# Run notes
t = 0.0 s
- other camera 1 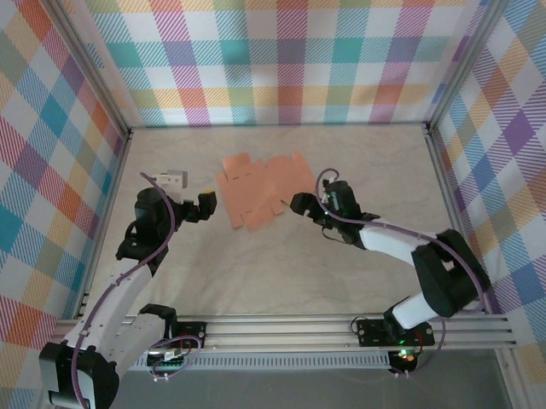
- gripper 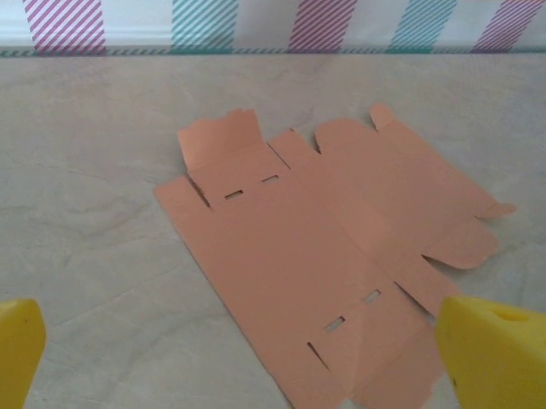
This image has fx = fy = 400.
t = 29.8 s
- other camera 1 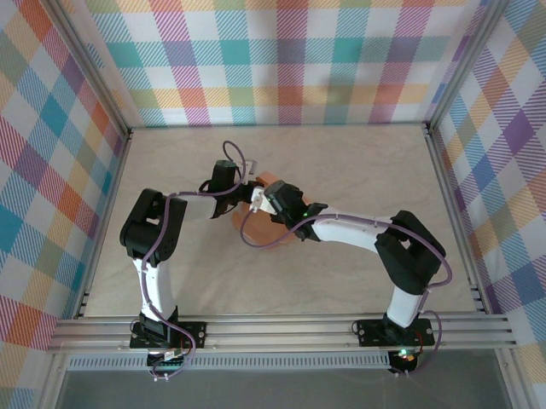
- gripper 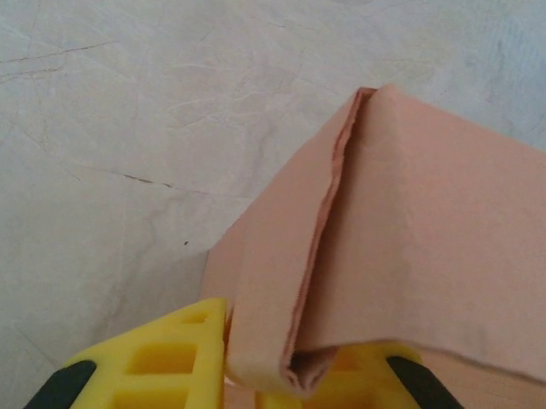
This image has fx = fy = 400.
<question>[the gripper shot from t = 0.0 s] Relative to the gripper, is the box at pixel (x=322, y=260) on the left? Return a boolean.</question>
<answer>false</answer>
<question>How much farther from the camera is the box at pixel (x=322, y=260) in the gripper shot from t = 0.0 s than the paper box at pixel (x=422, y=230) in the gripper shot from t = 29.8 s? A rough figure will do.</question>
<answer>31 centimeters</answer>
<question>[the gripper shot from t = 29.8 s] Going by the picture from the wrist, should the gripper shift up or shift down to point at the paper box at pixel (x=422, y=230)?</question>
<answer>up</answer>
